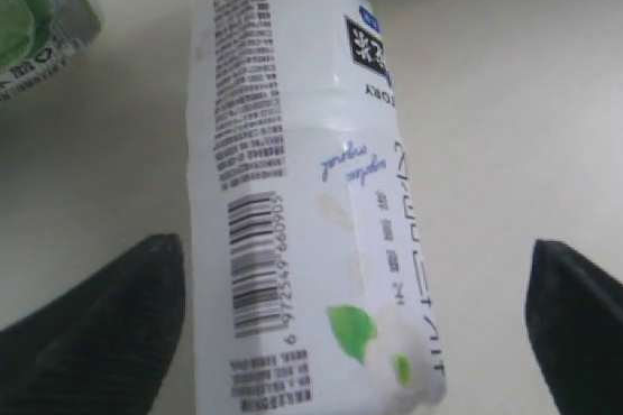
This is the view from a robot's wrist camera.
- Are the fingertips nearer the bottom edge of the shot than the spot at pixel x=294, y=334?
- No.
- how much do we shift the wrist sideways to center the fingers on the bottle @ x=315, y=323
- For the bottle @ x=315, y=323: 0.010m to the left.
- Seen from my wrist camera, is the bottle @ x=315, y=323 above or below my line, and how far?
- Nudge it 0.008m down.
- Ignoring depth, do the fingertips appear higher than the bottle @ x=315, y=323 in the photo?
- Yes.
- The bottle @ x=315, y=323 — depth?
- Maybe 0.117m.
